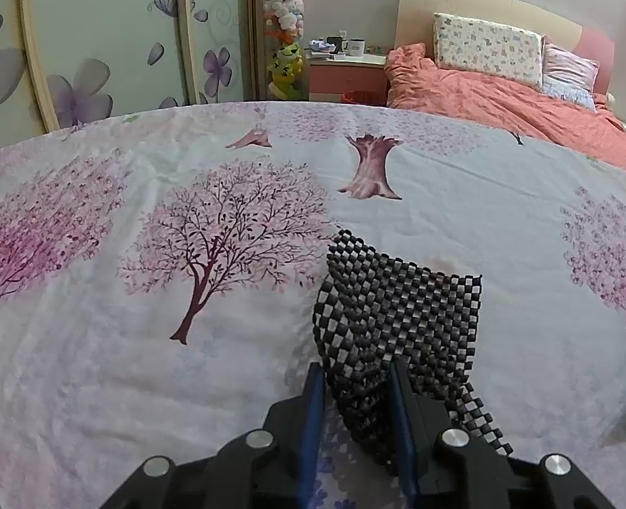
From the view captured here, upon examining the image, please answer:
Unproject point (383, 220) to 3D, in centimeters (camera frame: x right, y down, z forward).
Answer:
(4.0, -2.0, 19.3)

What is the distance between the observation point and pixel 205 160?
0.822ft

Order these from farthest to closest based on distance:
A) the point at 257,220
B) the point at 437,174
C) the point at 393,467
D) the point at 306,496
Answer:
the point at 437,174
the point at 257,220
the point at 393,467
the point at 306,496

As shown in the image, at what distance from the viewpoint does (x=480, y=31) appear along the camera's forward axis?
1.432 m

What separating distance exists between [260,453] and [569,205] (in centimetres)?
27.7

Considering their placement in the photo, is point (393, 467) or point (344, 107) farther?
point (344, 107)

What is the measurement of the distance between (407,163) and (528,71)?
1.926 metres

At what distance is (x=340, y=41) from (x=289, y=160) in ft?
6.306

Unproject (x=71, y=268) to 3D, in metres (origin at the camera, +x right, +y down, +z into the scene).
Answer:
(-0.152, 0.004, 0.173)

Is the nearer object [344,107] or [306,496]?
[306,496]

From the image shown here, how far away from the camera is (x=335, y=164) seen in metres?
0.239

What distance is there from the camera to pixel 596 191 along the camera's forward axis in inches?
9.37

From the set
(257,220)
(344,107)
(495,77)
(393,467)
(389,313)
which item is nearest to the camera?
(393,467)

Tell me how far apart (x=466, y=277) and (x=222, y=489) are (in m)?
0.141

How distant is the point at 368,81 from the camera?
1.658m

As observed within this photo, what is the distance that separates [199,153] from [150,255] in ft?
0.382

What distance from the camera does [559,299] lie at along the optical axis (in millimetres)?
149

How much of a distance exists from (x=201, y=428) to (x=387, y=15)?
220.7cm

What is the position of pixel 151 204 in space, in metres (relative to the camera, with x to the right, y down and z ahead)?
(-0.110, -0.036, 0.212)

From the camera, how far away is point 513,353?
128 millimetres

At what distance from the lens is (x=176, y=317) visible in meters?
0.147

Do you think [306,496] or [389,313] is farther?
[389,313]

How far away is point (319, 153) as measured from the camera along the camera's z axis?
0.252 meters
